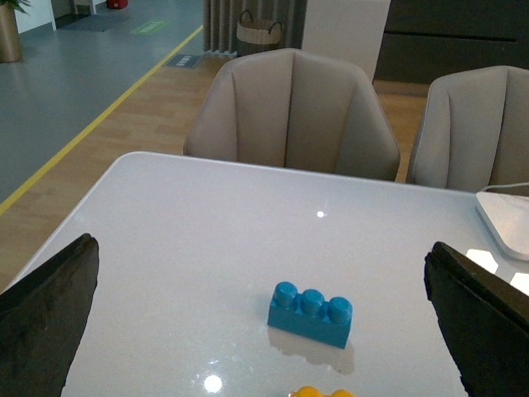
How much should the hand move in the plane normal to the approach direction to point right at the blue brick? 8.2 cm to the right and 30.3 cm down
How much approach distance remains between the fingertips and the blue brick? 23.2 cm
